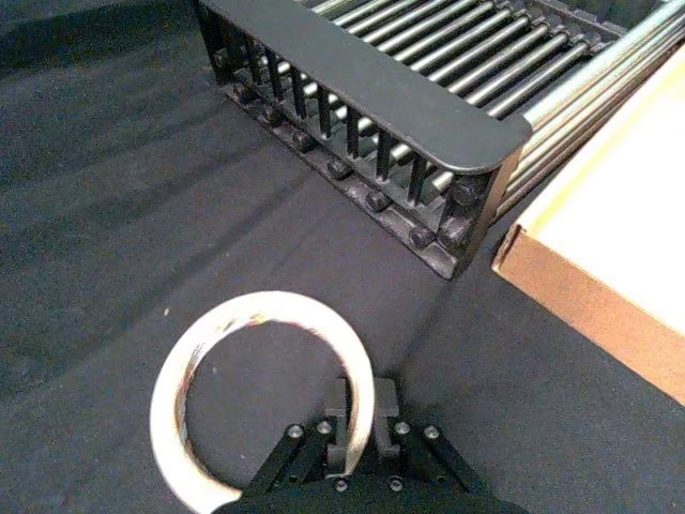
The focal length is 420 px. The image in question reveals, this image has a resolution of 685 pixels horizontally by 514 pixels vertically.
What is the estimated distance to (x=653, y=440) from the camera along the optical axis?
0.170 meters

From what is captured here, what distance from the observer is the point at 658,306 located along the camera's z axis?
199 mm

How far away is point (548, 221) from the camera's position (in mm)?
226

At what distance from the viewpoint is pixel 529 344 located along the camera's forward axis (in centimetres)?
19.3

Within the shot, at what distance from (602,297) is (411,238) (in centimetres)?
8.8

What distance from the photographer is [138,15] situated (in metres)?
0.364

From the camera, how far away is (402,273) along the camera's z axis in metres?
0.216

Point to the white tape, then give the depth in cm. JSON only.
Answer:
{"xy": [258, 306], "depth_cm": 20.2}

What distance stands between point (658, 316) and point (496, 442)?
0.079 meters

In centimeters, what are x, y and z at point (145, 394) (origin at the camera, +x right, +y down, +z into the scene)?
(-8.9, 5.9, 18.7)

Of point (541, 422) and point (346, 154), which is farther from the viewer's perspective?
point (346, 154)

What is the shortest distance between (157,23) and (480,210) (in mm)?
342

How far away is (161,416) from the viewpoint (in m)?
0.174

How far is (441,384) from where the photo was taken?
0.606ft

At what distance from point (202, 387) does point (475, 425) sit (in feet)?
0.391

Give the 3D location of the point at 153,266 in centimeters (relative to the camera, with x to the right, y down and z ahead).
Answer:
(-10.2, 0.1, 22.4)

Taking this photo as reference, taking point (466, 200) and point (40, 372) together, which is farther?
point (40, 372)

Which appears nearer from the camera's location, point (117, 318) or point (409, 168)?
point (117, 318)
